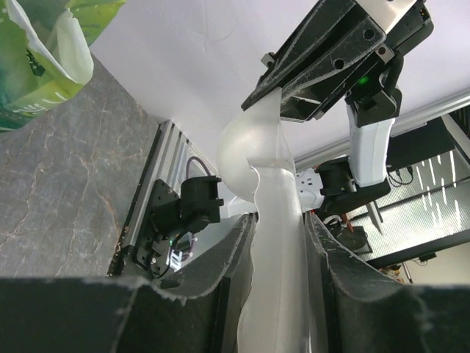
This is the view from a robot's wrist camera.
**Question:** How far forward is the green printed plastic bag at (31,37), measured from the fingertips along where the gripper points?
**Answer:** 16 cm ahead.

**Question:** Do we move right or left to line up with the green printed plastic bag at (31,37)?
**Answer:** Should be left.

